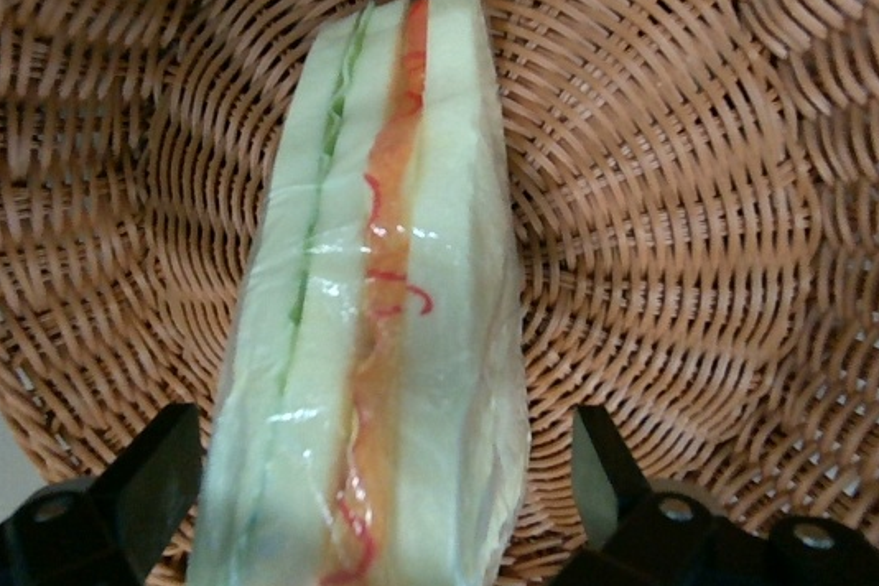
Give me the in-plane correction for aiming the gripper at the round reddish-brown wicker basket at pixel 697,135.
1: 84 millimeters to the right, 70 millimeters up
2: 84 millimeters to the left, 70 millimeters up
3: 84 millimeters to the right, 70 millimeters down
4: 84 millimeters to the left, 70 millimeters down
1
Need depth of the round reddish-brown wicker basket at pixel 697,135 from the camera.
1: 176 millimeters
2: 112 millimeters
1
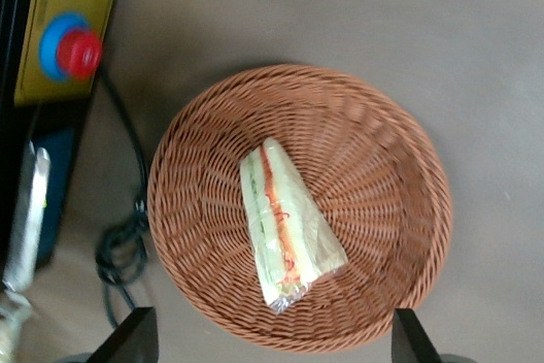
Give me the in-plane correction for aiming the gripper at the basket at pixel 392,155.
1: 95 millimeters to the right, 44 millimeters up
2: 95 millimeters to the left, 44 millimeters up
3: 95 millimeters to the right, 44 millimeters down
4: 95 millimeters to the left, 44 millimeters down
1
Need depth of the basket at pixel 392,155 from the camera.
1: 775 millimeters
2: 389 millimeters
2
